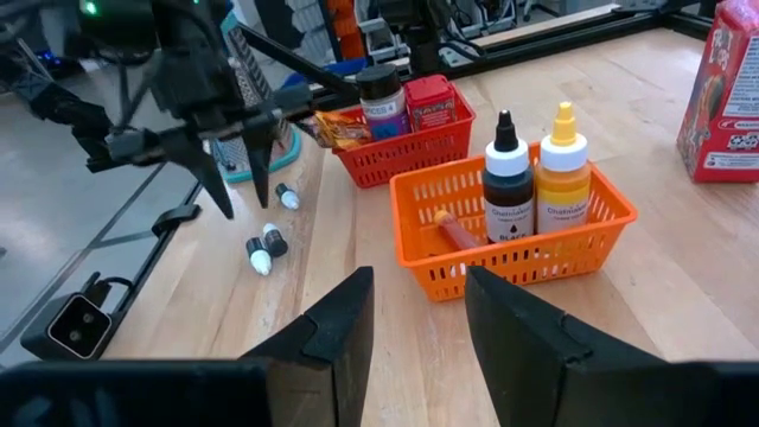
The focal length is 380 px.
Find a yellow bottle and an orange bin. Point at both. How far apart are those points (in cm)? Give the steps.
Yellow bottle: at (562, 171), depth ≈ 24.2 cm
Orange bin: at (418, 150), depth ≈ 40.9 cm
Difference in the image plane ≈ 8.7 cm
Depth difference = 40.9 - 24.2 = 16.7 cm
Straight-line distance = sqrt(difference in the image plane^2 + depth difference^2) = sqrt(8.7^2 + 16.7^2) = 18.8 cm
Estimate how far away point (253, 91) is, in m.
0.49
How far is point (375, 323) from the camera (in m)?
0.29
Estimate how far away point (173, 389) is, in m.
0.04
